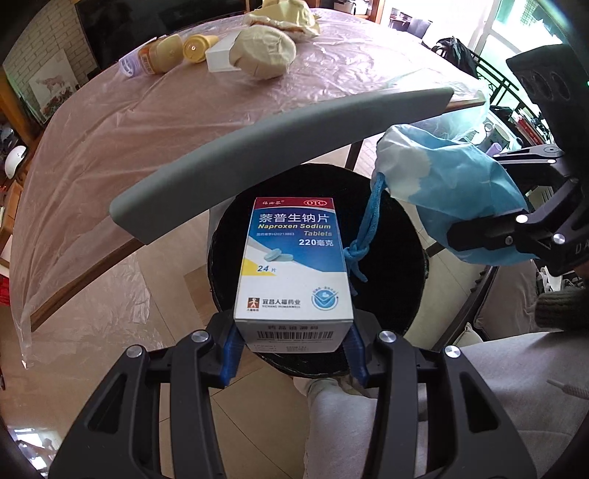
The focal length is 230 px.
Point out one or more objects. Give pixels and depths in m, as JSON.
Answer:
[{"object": "chair", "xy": [279, 147], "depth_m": 0.119}, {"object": "black plastic bag", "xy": [398, 265], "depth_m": 0.249}, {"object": "large oval table", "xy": [110, 155], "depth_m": 0.122}]

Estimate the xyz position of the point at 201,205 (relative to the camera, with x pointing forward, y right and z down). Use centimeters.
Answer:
(12.3, -5.3, -2.1)

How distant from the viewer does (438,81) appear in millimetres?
184

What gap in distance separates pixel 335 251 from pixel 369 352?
4.4cm

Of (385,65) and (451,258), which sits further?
(451,258)

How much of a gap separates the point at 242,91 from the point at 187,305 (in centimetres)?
82.7

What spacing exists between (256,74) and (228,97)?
0.105 feet

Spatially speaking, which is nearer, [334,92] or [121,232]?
[121,232]

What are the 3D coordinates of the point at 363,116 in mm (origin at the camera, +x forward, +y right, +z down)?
(130, 47, -83)

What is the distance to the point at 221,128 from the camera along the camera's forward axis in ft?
0.419

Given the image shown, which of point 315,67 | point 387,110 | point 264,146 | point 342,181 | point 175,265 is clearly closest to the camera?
point 264,146

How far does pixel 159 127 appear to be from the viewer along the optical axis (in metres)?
0.131

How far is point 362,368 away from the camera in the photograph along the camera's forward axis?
65mm

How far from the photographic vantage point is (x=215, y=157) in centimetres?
10.1

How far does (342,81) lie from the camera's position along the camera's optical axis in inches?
6.10

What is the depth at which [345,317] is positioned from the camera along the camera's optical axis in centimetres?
7.7

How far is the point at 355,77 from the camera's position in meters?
0.161

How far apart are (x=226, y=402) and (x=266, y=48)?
98.3 cm
